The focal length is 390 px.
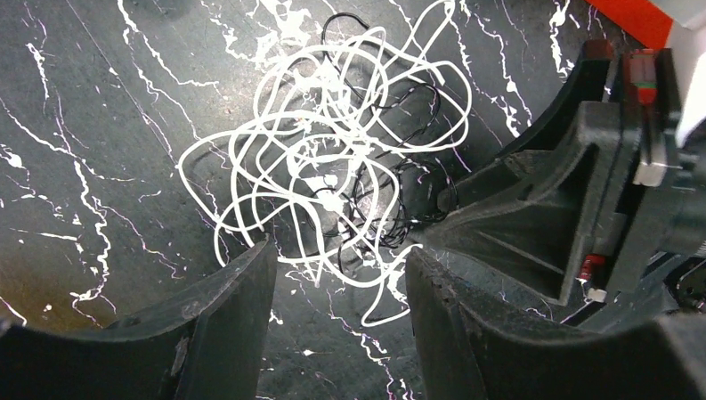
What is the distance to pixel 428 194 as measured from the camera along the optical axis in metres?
0.253

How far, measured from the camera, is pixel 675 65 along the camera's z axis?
0.135 m

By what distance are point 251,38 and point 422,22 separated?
10.4 cm

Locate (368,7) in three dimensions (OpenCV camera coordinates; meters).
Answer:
(0.009, -0.114, 0.229)

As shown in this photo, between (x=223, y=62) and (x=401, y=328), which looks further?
(x=401, y=328)

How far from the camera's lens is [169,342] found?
6.0 centimetres

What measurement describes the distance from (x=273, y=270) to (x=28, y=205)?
0.154m

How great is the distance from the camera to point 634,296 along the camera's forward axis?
30.7 centimetres

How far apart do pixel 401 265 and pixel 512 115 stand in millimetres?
125

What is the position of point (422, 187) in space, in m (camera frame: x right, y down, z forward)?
(0.045, -0.008, 0.251)

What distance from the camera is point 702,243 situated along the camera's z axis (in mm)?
145

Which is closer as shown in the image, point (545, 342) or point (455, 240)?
point (545, 342)

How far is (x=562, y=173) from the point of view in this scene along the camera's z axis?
5.71 inches

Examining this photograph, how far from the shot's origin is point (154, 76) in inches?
8.13

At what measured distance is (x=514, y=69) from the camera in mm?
256

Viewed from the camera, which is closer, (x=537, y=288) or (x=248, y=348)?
(x=248, y=348)

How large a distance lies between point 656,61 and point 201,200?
0.220m

